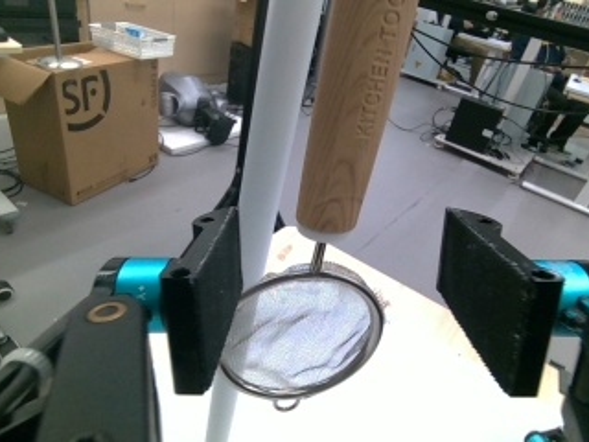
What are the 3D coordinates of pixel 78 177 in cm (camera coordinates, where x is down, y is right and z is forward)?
(-16.9, -84.2, 157.2)

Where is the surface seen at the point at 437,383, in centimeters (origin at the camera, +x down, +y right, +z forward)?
(18.7, 16.4, 45.2)

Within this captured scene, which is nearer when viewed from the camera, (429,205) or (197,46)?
(429,205)

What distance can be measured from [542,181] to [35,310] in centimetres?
312.9

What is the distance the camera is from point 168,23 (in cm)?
260.2

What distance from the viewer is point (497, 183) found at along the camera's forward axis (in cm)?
269.3

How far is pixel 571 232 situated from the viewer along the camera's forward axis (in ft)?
7.433

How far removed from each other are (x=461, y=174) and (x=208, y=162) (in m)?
1.685

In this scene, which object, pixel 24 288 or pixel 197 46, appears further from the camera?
pixel 197 46

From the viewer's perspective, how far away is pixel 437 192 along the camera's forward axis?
7.794 ft

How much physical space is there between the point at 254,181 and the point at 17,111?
1.687 m

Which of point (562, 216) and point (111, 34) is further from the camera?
point (562, 216)

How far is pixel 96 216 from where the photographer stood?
5.183 feet

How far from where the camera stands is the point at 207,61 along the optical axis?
10.027 ft

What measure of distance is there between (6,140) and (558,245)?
284.4cm

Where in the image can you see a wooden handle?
[346,127]

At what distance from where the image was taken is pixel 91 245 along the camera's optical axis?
143.7 centimetres

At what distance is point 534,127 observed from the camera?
10.987 feet
